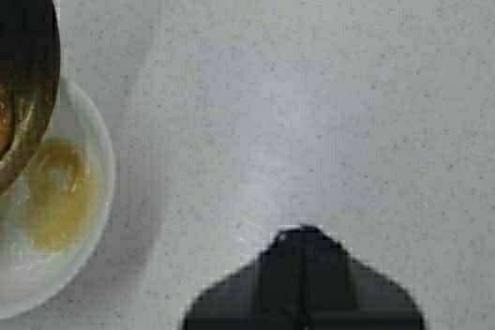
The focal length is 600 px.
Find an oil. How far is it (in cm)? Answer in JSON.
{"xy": [59, 205], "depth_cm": 35.5}
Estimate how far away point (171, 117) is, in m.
0.377
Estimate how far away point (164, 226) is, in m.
0.367
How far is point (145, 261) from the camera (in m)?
0.365
